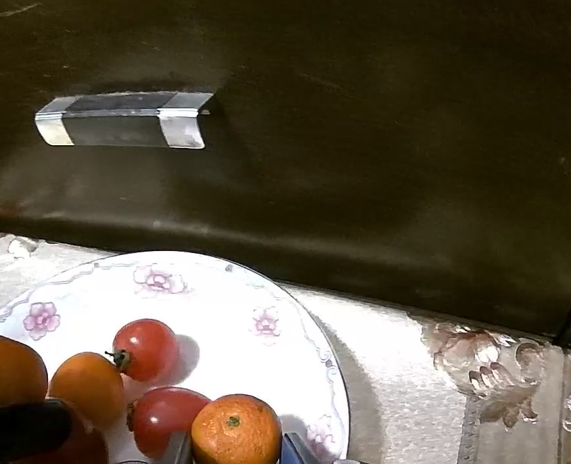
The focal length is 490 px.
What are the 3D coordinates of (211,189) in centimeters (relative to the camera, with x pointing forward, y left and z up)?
(24.0, 3.6, 2.1)

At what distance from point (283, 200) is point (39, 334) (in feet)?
0.447

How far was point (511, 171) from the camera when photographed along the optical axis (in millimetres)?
185

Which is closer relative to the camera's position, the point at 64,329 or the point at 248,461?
the point at 248,461

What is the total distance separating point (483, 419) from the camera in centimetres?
18.7

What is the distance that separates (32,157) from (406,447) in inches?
9.91

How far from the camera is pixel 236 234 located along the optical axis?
252 millimetres

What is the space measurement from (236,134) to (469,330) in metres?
0.140

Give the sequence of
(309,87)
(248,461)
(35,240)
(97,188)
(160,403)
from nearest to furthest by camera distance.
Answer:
(248,461) < (160,403) < (309,87) < (97,188) < (35,240)

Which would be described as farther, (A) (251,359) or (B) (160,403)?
(A) (251,359)

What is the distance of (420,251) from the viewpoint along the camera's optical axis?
225 millimetres

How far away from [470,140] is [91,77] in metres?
0.171

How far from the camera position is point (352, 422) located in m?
0.189

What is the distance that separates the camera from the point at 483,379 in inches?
7.88

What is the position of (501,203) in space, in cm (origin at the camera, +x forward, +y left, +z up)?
(19.5, -9.3, 1.5)

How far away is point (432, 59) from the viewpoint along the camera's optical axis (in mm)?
169

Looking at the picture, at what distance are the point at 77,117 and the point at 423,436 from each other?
20.7 cm

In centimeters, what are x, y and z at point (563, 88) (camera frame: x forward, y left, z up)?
(15.7, -10.4, 5.8)

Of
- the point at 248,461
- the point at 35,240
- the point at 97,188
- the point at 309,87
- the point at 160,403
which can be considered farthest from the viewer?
the point at 35,240

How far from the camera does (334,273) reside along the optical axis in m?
0.249

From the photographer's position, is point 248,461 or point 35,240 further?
point 35,240

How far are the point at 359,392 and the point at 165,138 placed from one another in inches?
5.41

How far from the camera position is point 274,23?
17.8 centimetres
